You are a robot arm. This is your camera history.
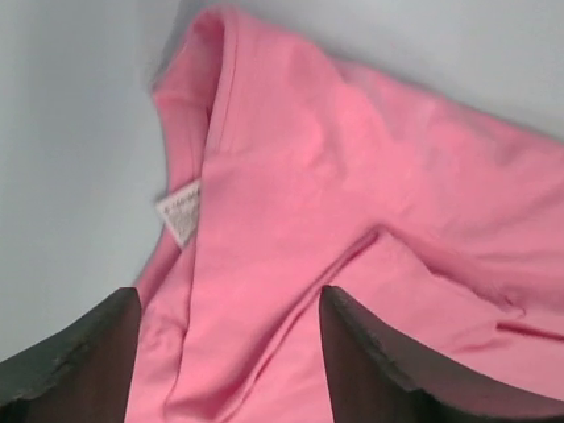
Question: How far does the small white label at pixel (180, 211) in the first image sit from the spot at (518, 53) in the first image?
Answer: 20.2 cm.

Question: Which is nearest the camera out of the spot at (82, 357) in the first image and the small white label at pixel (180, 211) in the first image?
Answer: The spot at (82, 357) in the first image.

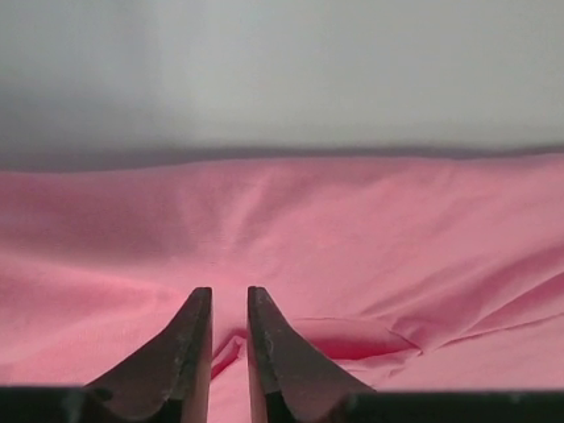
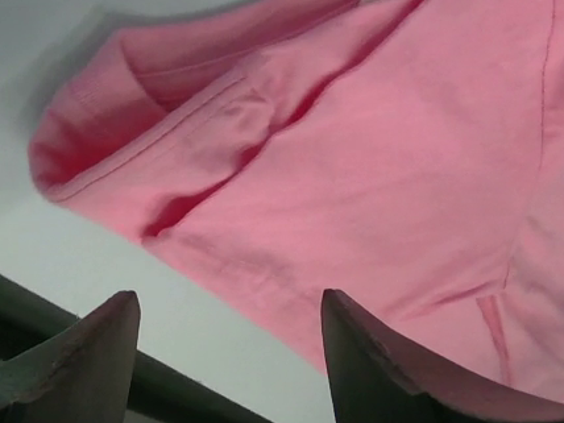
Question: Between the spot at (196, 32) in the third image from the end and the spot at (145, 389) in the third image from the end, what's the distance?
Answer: 19.4 cm.

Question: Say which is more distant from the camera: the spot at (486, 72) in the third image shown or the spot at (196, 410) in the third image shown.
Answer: The spot at (196, 410) in the third image shown.

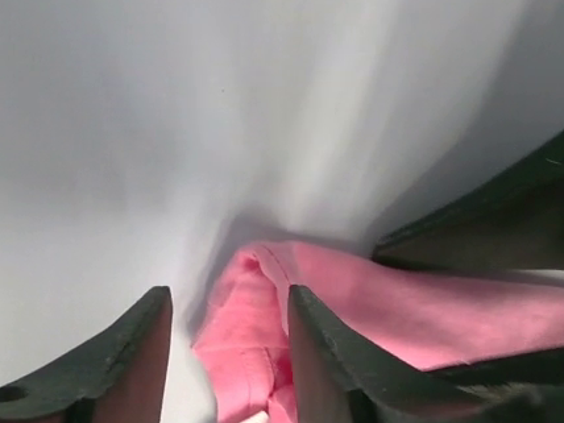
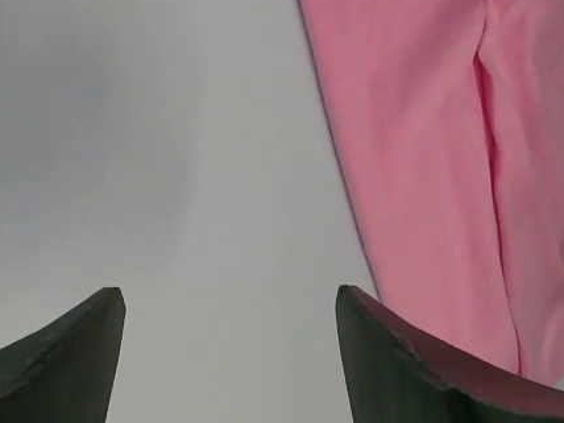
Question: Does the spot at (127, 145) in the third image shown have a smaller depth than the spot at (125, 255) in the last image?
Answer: Yes.

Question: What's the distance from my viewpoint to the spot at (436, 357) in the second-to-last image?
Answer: 19.8 cm.

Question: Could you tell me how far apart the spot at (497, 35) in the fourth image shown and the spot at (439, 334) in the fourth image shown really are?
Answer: 10.6 cm.

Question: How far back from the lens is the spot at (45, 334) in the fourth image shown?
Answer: 18.3 cm.

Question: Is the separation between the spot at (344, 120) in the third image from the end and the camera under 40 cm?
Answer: Yes.

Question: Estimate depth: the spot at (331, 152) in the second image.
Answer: 20.9 cm.

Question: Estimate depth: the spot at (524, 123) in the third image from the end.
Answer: 24.6 cm.

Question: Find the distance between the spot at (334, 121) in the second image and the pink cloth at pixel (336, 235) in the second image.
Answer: 4.4 cm.

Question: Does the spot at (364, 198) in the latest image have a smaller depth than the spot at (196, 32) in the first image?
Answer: No.

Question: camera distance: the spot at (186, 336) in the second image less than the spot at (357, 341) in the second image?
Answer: Yes.

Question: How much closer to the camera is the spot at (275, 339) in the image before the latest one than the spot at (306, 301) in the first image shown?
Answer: 10.0 cm.

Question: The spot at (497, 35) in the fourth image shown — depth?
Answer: 17.9 cm.

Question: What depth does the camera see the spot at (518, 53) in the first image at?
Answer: 29.6 cm.

